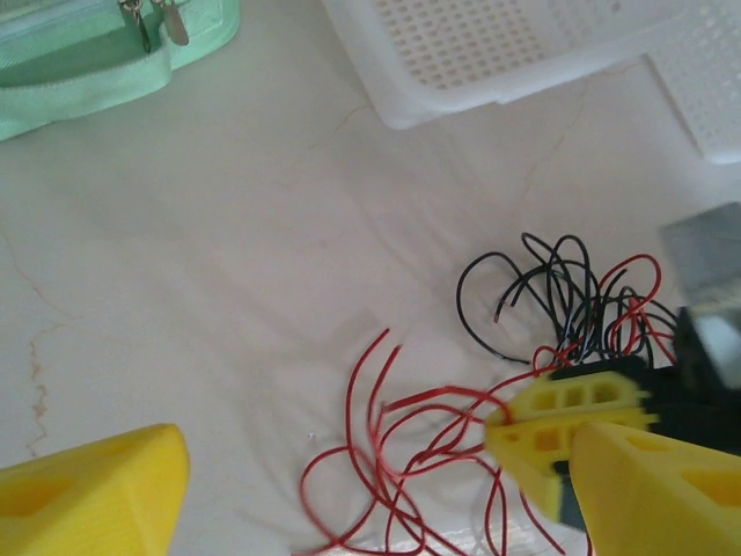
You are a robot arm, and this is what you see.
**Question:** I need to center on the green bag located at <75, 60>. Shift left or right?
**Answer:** left

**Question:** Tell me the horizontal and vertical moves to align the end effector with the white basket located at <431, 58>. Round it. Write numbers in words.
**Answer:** right by five centimetres, then up by seven centimetres

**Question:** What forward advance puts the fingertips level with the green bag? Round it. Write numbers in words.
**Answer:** twenty-one centimetres

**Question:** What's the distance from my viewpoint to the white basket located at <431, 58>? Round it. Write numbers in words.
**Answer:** thirty-eight centimetres

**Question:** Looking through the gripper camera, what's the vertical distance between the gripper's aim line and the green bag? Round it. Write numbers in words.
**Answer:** up by seven centimetres

